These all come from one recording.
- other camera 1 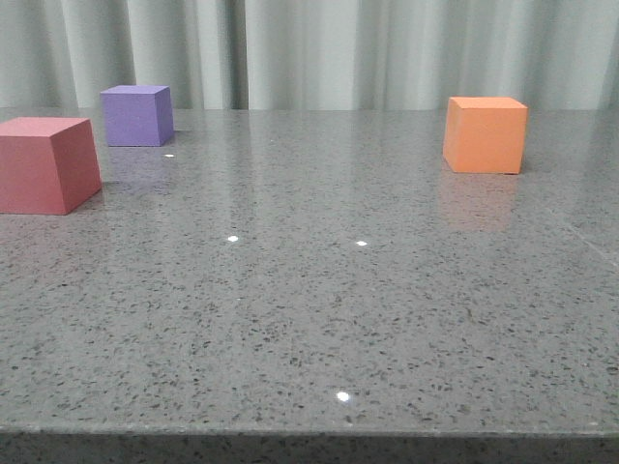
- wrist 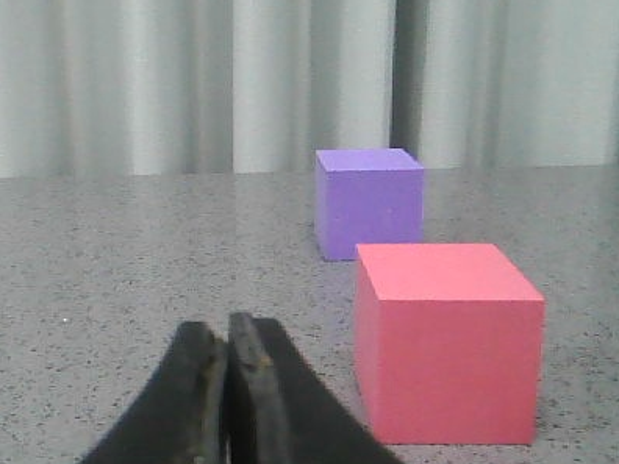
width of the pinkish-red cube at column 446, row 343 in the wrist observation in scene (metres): 0.076
